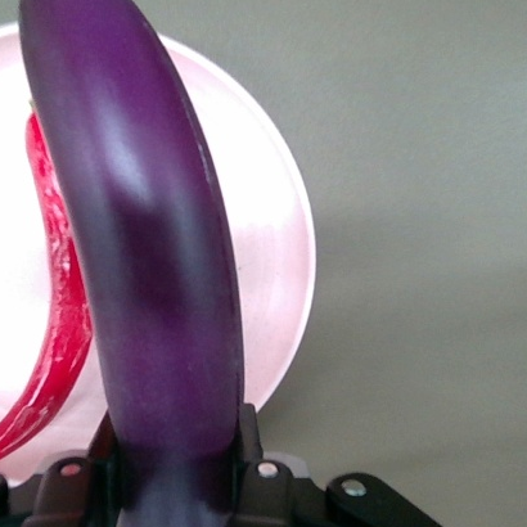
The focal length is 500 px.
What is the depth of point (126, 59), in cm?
9.4
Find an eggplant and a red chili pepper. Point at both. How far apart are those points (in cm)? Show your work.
Eggplant: pixel (112, 104), depth ≈ 9.2 cm
Red chili pepper: pixel (67, 339), depth ≈ 17.6 cm
Difference across the image ≈ 6.9 cm
Depth difference = 17.6 − 9.2 = 8.4 cm
Distance = √(difference across the image² + depth difference²) = √(6.9² + 8.4²) = 10.9 cm
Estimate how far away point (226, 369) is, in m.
0.114
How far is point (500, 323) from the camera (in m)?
0.251
